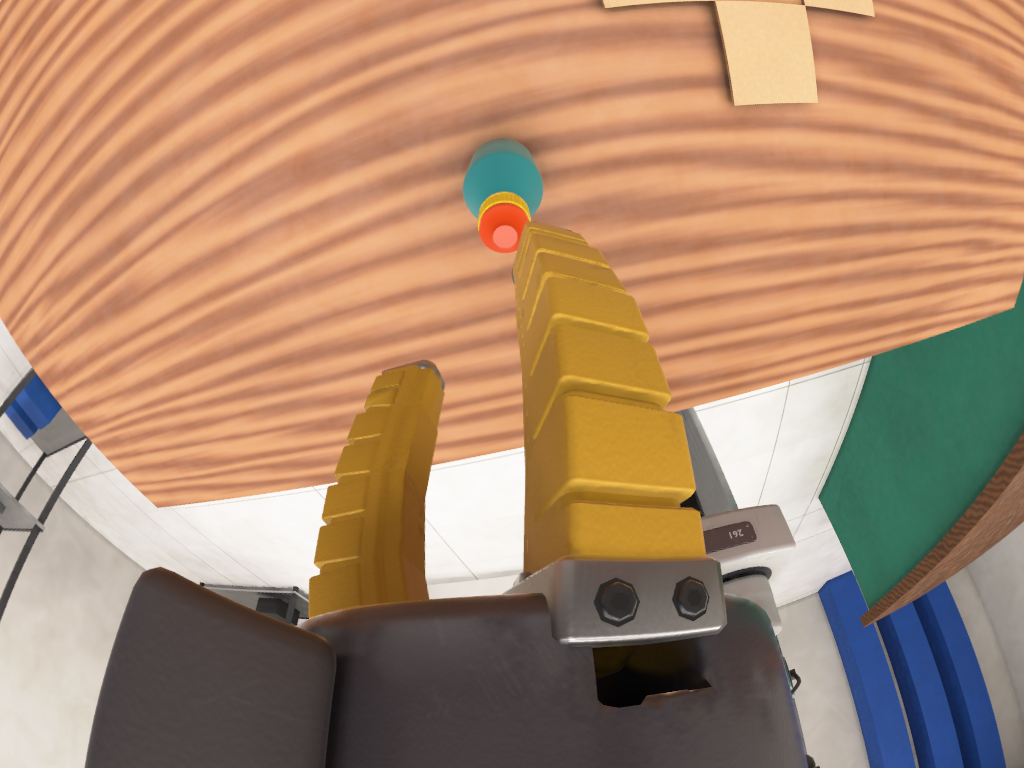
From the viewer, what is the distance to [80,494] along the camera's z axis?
2.135m

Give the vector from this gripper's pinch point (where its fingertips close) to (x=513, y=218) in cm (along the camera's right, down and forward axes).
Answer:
(0.0, -7.3, 5.6)

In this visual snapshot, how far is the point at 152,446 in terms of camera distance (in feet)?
1.856

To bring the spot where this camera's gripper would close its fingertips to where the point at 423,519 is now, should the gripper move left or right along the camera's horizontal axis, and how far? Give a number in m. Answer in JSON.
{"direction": "left", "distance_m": 0.024}

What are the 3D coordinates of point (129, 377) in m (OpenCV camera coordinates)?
(-0.589, -0.010, 0.467)

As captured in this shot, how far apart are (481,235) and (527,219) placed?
25 mm

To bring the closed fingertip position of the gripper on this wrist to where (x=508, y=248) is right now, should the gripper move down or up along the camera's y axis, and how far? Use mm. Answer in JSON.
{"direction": "up", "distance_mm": 61}

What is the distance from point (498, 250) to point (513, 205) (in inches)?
0.97

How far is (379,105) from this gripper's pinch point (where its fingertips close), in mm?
300

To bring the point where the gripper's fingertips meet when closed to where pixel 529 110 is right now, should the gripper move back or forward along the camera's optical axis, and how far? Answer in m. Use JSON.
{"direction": "forward", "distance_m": 0.166}

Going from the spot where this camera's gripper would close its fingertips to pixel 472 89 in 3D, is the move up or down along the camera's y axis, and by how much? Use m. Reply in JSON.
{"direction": "up", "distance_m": 0.237}

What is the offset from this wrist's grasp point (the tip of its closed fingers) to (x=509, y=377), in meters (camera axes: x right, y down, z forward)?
(-0.003, 0.000, 0.350)

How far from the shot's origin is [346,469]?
110 millimetres

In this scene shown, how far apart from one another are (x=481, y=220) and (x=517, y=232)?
0.80 inches

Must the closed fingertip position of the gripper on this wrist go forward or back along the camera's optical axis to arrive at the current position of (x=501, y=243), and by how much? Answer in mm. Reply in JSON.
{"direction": "forward", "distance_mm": 57}

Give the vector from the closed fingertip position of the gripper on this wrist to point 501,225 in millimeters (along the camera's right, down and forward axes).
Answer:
(-5, -68, 52)

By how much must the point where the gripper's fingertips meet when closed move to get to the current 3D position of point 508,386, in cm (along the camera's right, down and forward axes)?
(-0.4, 1.1, 35.8)

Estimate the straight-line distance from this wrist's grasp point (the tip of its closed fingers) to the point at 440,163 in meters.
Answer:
0.276

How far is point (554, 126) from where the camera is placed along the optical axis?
31.6 cm

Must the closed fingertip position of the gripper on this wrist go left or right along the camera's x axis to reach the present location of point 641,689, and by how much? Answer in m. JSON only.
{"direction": "right", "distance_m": 0.016}
